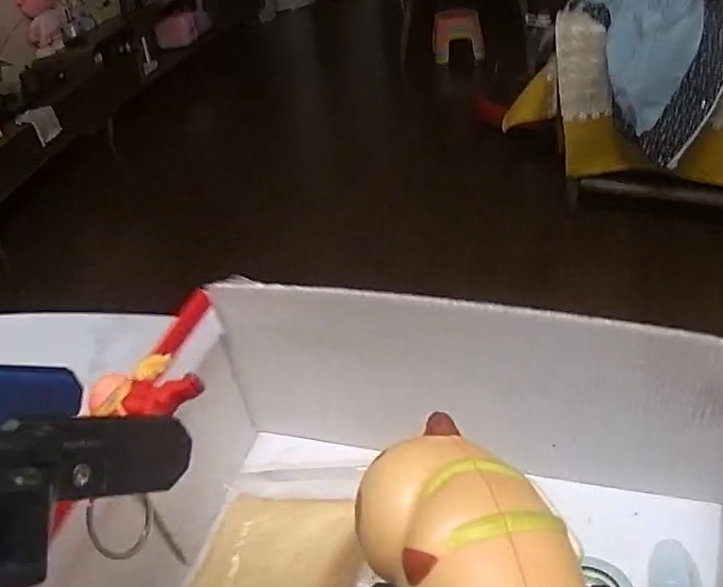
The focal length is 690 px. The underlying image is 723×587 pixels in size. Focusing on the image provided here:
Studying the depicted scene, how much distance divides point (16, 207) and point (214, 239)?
3.828ft

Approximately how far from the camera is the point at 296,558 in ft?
0.939

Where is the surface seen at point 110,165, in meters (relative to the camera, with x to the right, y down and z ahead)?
(-1.030, -0.551, 2.717)

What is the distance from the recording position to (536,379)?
0.315 metres

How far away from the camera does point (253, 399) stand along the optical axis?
399 millimetres

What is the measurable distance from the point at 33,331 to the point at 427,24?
9.601 feet

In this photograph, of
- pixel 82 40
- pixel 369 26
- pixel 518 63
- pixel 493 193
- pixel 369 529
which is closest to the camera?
pixel 369 529

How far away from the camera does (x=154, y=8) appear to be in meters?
3.168

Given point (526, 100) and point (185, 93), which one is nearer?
point (526, 100)

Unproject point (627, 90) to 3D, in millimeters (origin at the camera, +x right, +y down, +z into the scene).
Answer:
(562, -471, 1438)

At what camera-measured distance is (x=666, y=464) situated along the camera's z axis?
31.2 cm

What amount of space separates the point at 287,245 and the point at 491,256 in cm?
57.2

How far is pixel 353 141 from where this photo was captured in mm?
2424

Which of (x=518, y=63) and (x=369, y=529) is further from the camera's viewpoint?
(x=518, y=63)

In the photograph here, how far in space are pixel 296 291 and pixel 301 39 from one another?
3.603 metres

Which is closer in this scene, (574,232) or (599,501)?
(599,501)

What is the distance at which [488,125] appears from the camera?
2.361 m

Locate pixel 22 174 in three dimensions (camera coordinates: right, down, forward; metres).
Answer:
(-1.313, -0.505, 2.461)

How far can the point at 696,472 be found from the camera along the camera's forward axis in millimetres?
308

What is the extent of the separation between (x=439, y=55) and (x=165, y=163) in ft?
4.196

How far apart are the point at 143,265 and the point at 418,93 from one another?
4.259 feet

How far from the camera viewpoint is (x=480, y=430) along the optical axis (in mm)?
348

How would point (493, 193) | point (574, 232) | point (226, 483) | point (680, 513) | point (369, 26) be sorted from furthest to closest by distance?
point (369, 26)
point (493, 193)
point (574, 232)
point (226, 483)
point (680, 513)
